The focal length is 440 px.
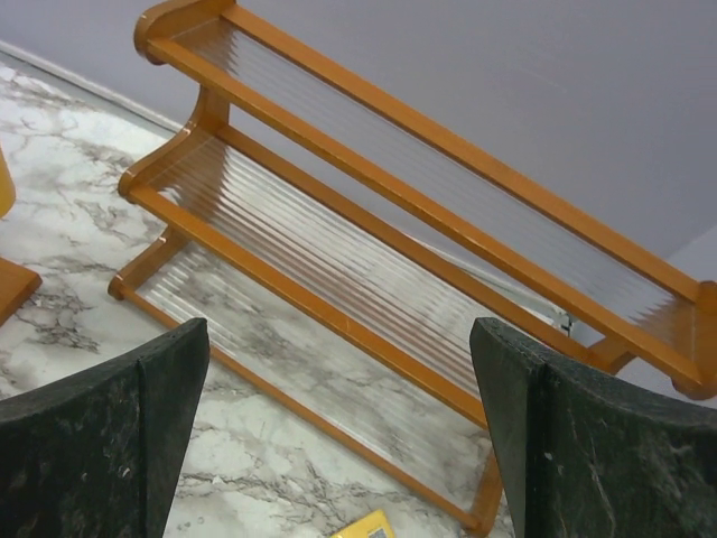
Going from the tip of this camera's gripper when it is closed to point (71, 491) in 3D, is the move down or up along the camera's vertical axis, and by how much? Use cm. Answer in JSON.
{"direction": "down", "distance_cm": 2.0}

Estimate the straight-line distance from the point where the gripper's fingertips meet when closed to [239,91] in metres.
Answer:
0.250

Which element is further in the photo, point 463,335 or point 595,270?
point 463,335

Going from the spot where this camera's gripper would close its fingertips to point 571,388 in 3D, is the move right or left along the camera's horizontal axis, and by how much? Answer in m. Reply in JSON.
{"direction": "right", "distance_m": 0.048}

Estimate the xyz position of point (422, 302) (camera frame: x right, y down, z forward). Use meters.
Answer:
(0.090, 0.045, 0.642)

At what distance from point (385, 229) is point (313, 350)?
184 millimetres

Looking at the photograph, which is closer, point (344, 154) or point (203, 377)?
point (203, 377)

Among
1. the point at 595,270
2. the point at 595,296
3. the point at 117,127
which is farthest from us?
the point at 117,127

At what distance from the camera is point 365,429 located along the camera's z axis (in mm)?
514

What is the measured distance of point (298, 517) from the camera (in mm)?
446

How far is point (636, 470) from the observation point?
0.208ft

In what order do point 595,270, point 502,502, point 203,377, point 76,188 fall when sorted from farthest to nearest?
point 76,188
point 502,502
point 595,270
point 203,377

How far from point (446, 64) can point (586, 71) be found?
14.9 cm

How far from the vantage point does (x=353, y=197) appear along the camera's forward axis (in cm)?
55.6

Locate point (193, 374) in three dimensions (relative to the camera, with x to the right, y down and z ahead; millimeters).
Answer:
(-50, 31, 132)

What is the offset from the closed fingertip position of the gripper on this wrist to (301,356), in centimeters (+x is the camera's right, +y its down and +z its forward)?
(-6.5, 8.7, 39.3)

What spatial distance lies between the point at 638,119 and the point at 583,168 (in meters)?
0.080

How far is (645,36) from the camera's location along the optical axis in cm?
42.3

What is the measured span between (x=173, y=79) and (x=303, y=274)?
0.349 m

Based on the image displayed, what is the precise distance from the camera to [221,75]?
1.101 feet

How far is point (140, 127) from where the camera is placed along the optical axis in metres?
0.675

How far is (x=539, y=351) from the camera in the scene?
109 mm

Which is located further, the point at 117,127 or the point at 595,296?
the point at 117,127

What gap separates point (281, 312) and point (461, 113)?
334 millimetres

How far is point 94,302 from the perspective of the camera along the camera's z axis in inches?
19.91

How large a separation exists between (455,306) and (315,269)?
0.213 metres

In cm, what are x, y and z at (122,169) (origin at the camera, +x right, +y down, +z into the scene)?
(-33.6, -14.3, 61.8)
